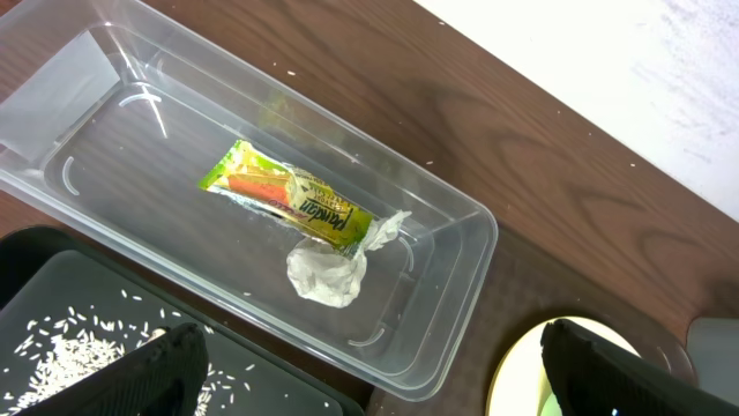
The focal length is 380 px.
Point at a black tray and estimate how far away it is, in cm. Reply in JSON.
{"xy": [60, 276], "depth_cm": 26.5}
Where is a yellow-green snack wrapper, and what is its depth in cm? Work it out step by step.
Location: (275, 188)
Endpoints: (220, 163), (366, 232)
Size in the image = √((366 − 220)² + (232 − 163)²) = 161 px
Actual size ≈ 13.2 cm
Distance = focal length × actual size / size in the image = 380 × 13.2 / 161 = 31.2 cm
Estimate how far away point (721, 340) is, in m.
0.38
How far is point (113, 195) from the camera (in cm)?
28.9
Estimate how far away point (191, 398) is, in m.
0.09
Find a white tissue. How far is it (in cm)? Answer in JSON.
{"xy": [327, 275], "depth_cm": 28.5}
